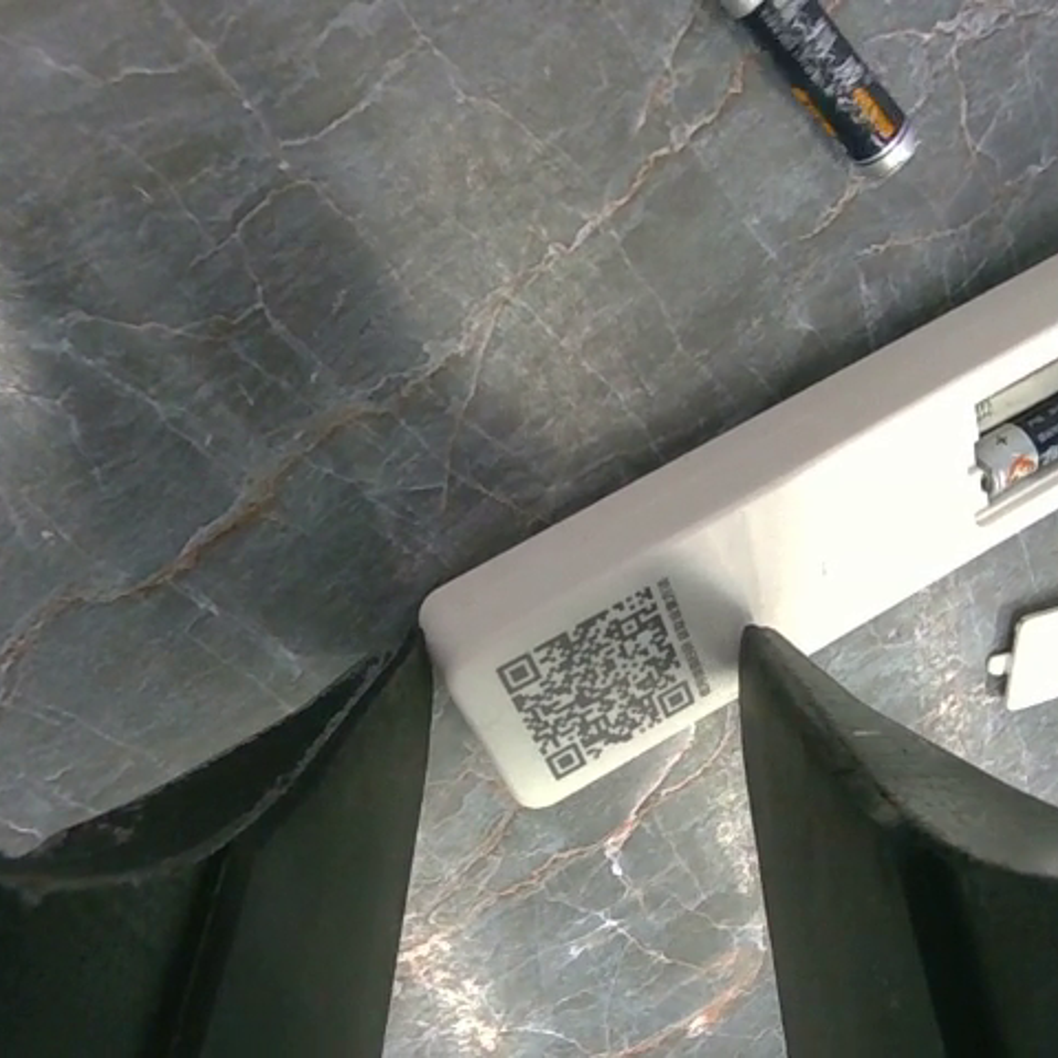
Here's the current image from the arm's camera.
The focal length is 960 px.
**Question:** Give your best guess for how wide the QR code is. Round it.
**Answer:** Width-wise, the QR code comes in at 3 centimeters.

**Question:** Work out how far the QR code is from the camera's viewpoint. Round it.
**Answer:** In camera coordinates, the QR code has a depth of 14 centimeters.

